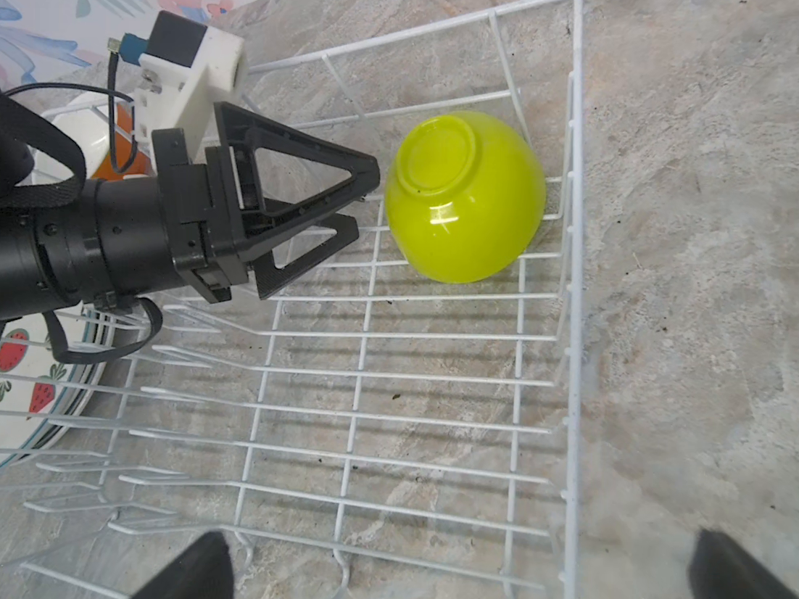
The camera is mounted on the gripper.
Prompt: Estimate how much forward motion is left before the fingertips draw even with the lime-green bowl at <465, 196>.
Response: 209 mm

